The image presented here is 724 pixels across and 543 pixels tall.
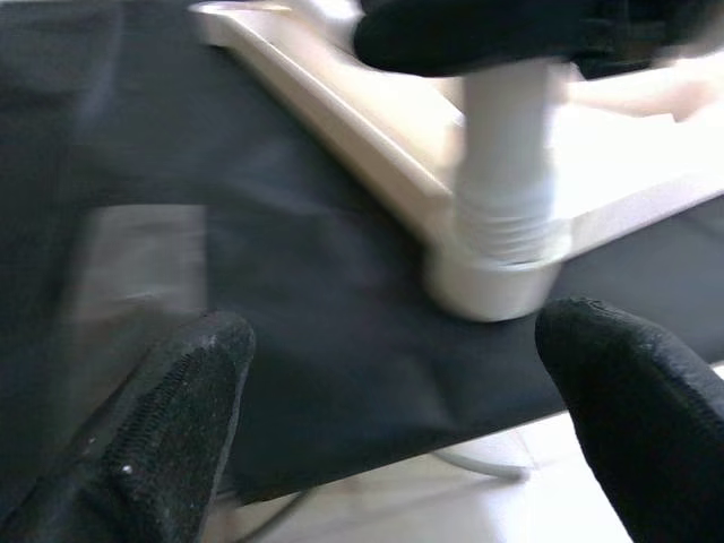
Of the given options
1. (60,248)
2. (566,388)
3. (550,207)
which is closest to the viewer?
(566,388)

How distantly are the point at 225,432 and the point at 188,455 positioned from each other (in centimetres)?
1.6

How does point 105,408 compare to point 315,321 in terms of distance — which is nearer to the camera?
point 105,408

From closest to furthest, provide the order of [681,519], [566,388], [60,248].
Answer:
[681,519]
[566,388]
[60,248]

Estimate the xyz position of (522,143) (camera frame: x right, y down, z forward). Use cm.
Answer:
(5.2, -4.2, 15.5)

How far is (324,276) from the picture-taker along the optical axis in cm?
22.6

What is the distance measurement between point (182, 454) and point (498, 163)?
0.136 m

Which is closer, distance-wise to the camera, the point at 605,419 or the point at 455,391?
the point at 605,419

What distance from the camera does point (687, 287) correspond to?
22.6cm

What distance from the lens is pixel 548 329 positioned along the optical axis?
0.096 metres

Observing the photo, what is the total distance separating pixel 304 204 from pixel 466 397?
14.1 centimetres

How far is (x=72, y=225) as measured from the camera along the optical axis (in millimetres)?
243

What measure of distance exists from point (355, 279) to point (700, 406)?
17.4cm

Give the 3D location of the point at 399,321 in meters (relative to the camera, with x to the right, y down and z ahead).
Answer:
(0.014, 0.025, 0.210)

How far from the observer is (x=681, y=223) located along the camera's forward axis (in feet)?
0.851

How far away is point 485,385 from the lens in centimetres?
19.0

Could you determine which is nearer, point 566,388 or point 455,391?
point 566,388

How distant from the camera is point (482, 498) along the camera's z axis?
2.593ft

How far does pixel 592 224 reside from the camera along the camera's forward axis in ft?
0.720

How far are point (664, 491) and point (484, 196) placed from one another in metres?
0.122

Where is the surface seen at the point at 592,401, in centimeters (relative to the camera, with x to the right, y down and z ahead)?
(3.9, 2.4, 8.0)

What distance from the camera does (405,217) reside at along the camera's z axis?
24.5 centimetres

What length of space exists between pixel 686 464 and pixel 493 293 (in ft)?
0.449
